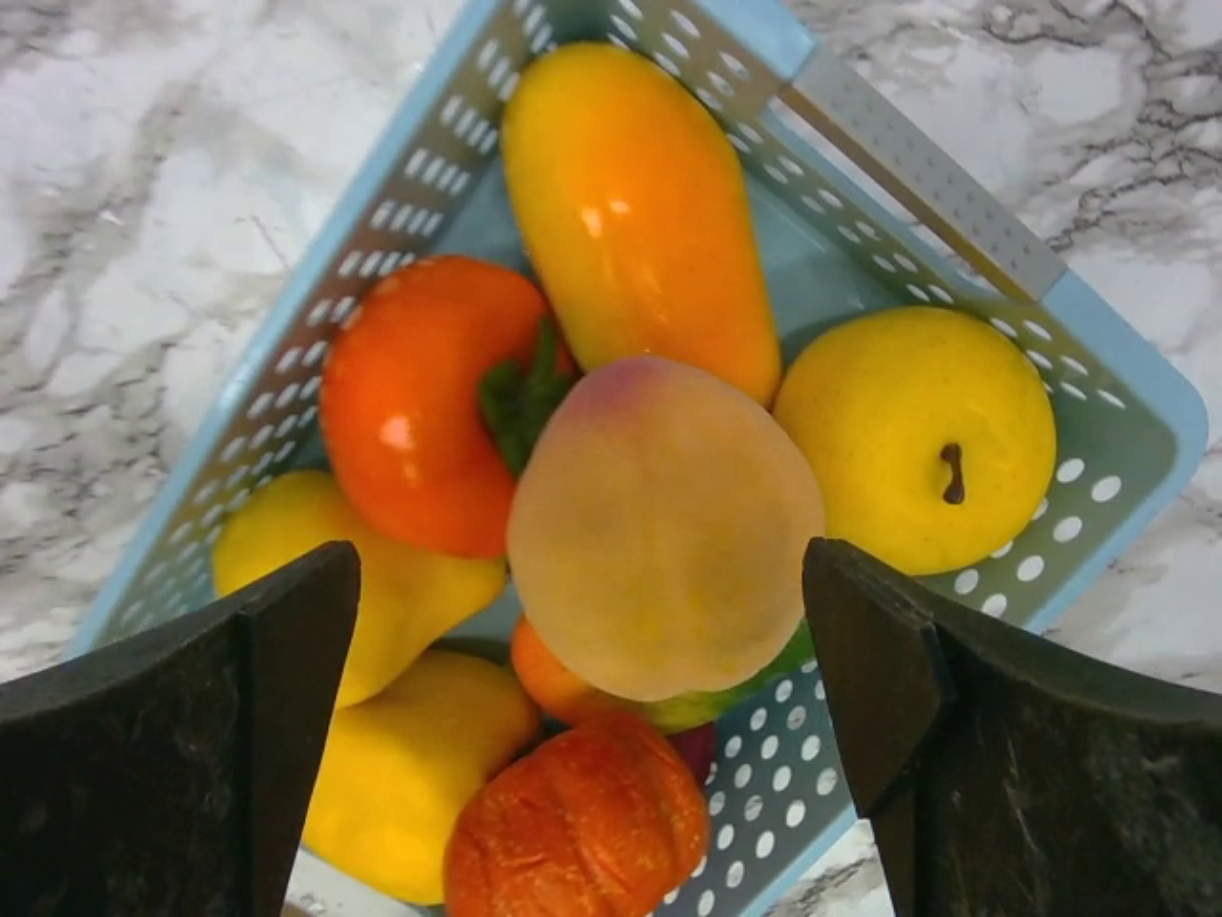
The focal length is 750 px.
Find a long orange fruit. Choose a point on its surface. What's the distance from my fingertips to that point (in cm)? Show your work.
Where the fingertips would meet: pixel (580, 554), depth ≈ 14.9 cm
Long orange fruit: pixel (640, 211), depth ≈ 19.5 cm
Forward = object depth - fingertip depth = 19.5 - 14.9 = 4.6 cm
Right of the fingertips ≈ 1.4 cm
Down from the fingertips ≈ -8.3 cm
Distance = sqrt(forward^2 + right^2 + down^2) = sqrt(4.6^2 + 1.4^2 + (-8.3)^2) = 9.6 cm
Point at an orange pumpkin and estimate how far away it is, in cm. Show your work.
Pixel: (583, 822)
Opposite edges: (461, 814), (705, 814)
Size in the image = 705 - 461 = 244 px
True size ≈ 6.7 cm
Depth = focal length * true size / size in the image = 750 * 6.7 / 244 = 20.6 cm
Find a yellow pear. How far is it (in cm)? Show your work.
Pixel: (917, 440)
Opposite edges: (869, 313), (981, 560)
Size in the image = sqrt((981 - 869)^2 + (560 - 313)^2) = 271 px
True size ≈ 7.6 cm
Depth = focal length * true size / size in the image = 750 * 7.6 / 271 = 21.0 cm
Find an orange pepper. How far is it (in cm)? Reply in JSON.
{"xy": [421, 402], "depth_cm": 18.8}
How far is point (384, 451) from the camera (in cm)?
19.4
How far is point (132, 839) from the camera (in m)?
0.078
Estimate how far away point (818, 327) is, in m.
0.256
